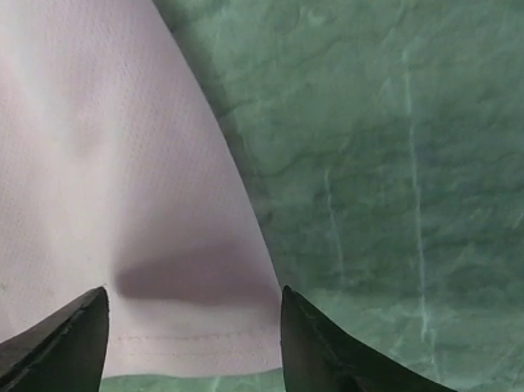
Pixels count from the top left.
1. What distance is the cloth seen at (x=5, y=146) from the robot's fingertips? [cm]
7.2 cm
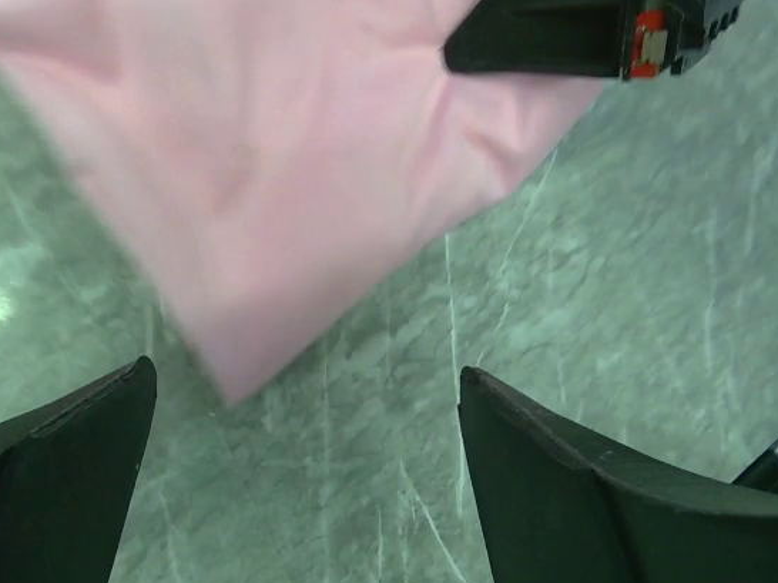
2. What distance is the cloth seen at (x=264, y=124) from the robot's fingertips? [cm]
13.2 cm
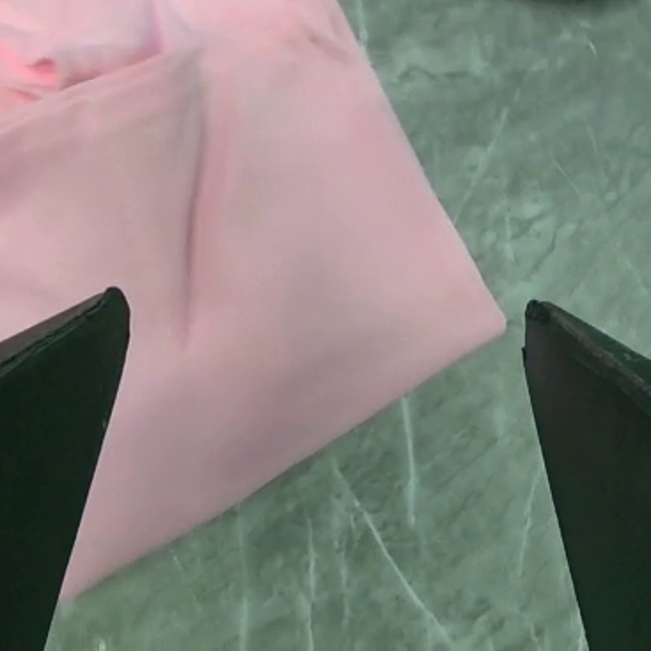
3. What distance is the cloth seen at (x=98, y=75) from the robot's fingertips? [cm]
21.4 cm
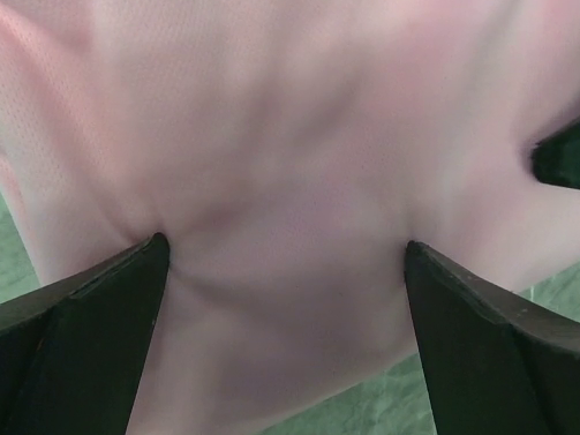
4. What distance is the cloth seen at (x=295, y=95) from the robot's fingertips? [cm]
5.1 cm
